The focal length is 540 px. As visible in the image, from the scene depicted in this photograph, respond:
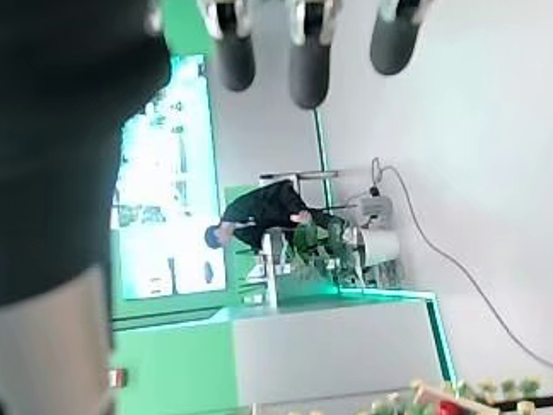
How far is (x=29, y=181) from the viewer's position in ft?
0.21

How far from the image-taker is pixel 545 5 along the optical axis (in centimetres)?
165.2

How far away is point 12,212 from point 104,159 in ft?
0.04

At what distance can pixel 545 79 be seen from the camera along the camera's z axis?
1.66 metres

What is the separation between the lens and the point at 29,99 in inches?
2.27

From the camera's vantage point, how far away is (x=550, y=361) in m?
1.66

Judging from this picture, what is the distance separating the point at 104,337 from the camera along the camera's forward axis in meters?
0.09

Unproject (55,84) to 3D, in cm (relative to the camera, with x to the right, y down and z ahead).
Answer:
(-2.5, -1.4, 5.9)

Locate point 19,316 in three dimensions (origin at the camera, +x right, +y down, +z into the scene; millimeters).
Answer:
(-36, 15, 74)

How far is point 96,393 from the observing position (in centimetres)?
9.1

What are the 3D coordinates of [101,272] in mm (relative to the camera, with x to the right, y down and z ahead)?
(-28, 10, 83)

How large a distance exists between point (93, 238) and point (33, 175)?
1.6 centimetres

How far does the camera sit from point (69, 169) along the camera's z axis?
0.07 metres

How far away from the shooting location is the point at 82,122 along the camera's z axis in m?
0.06

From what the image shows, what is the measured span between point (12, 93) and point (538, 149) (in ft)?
6.04
